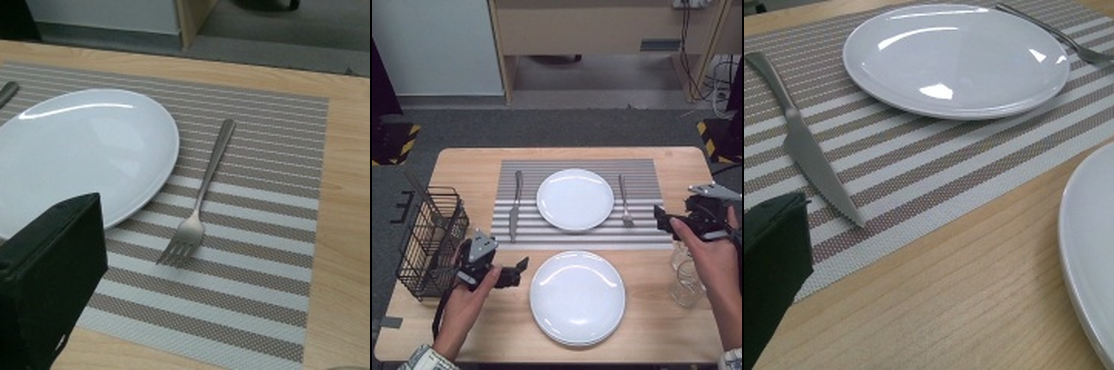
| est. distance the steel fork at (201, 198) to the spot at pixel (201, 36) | 1540 millimeters |
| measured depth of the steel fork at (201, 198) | 298 millimeters |
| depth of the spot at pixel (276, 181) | 306 millimeters |
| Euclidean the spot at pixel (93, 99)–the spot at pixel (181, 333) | 276 millimeters |
